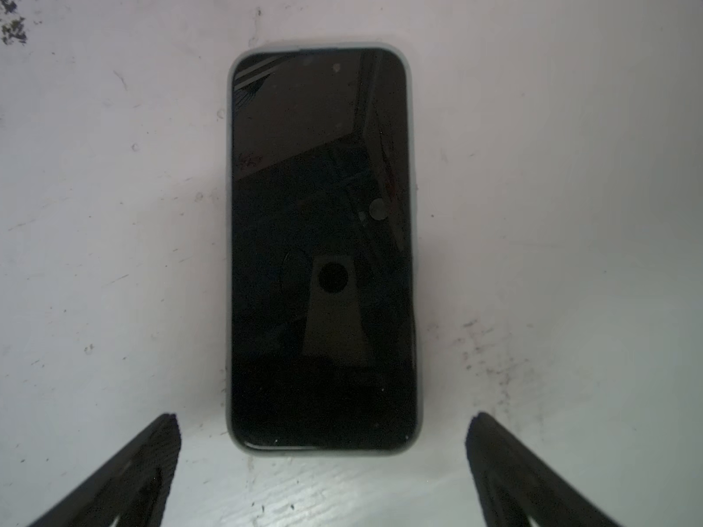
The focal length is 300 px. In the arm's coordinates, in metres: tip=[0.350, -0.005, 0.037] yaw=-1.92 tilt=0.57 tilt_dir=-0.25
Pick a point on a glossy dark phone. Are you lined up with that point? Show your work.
Glossy dark phone: at (321, 339)
Where the gripper would land: (324, 406)
Gap right in the image ≈ -0.001 m
Gap up in the image ≈ 0.023 m
Image right, in the arm's axes = (cos(yaw), sin(yaw)) = (cos(-1.92), sin(-1.92)) = (-0.342, -0.940)
Image up, in the arm's axes = (-sin(yaw), cos(yaw)) = (0.940, -0.342)
Move = gap right × image right + gap up × image up = -0.001 × (-0.342, -0.940) + 0.023 × (0.940, -0.342) = (0.022, -0.007) m
Goal = tip + move = (0.350, -0.005) + (0.022, -0.007) = (0.372, -0.012) m
Distance to move = √(0.022² + (-0.007)²) = 0.023 m
Lined up (within 0.02 m)? 0.023 ≥ 0.02, so no
